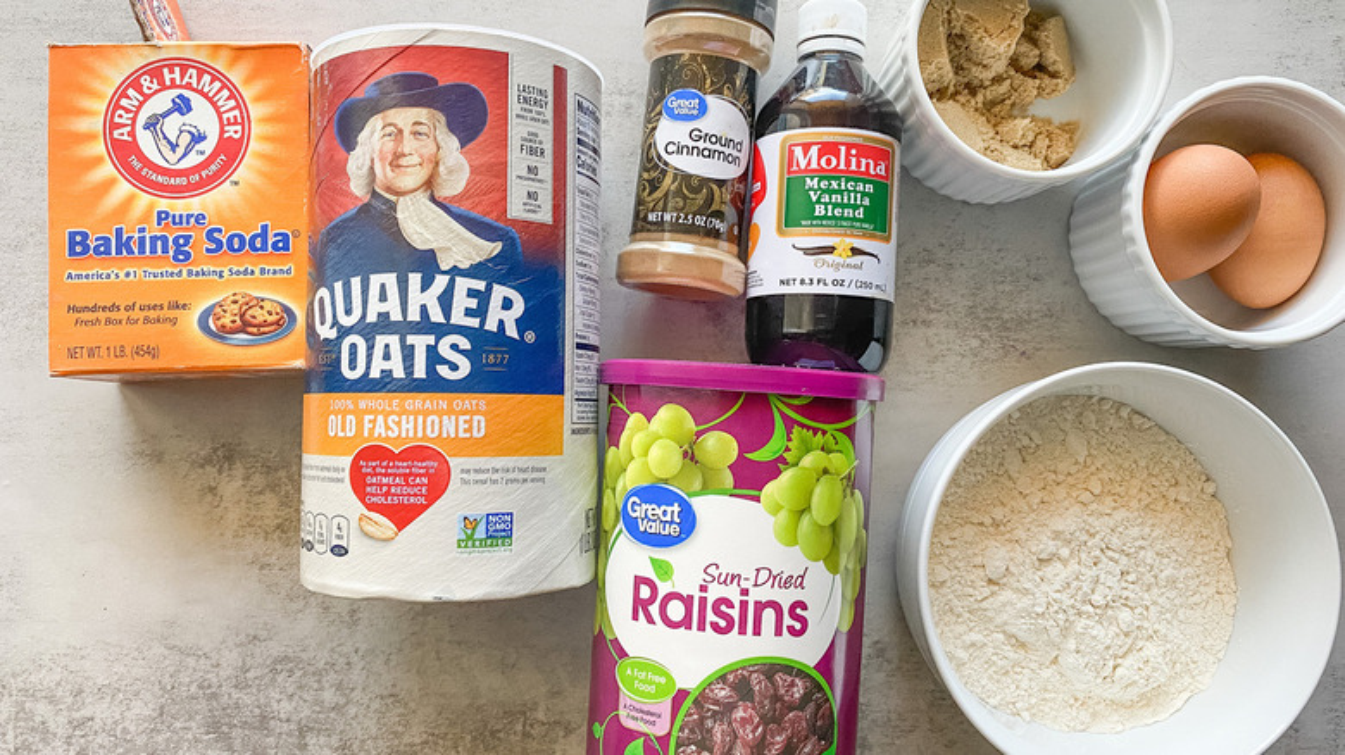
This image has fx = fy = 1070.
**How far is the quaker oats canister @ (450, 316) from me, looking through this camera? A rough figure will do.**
0.34 m

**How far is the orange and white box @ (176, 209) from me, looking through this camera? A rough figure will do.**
0.37 m

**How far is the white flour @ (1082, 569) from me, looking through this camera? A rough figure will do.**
0.39 m

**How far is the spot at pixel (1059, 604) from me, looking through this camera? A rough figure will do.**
0.39 m

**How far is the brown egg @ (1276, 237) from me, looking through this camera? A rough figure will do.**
0.40 m

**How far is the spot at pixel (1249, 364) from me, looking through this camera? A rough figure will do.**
0.44 m

